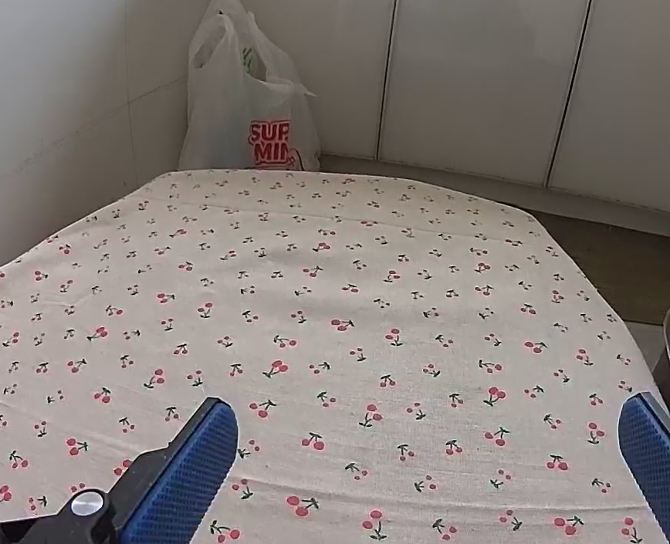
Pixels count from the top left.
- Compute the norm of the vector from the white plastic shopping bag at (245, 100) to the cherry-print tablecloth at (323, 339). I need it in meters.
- The distance is about 0.649 meters.
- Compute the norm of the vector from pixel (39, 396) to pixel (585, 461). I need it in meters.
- The distance is about 0.376 meters.
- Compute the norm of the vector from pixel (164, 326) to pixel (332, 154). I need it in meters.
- The distance is about 0.822 meters.
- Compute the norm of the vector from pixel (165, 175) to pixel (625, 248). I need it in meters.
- The distance is about 0.974 meters.
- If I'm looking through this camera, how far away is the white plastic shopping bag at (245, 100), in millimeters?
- 857 millimeters or so.
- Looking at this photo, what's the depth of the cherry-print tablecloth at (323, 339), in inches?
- I'd estimate 13.9 inches.
